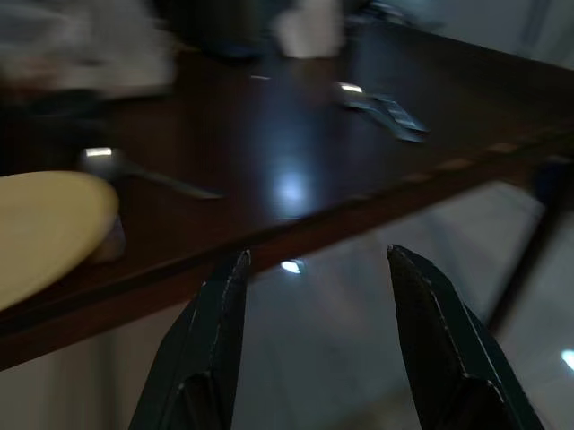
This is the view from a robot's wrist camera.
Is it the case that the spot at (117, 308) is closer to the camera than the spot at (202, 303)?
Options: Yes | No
No
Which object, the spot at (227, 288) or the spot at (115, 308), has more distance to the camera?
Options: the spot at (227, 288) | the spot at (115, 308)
the spot at (115, 308)
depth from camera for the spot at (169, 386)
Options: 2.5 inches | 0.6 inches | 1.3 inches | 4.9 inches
2.5 inches
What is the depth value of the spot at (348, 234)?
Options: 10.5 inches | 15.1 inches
15.1 inches
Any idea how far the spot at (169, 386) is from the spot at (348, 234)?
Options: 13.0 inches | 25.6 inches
13.0 inches
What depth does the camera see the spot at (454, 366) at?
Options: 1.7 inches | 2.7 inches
2.7 inches
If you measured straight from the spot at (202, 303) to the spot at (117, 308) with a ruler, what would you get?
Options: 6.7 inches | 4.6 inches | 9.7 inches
9.7 inches
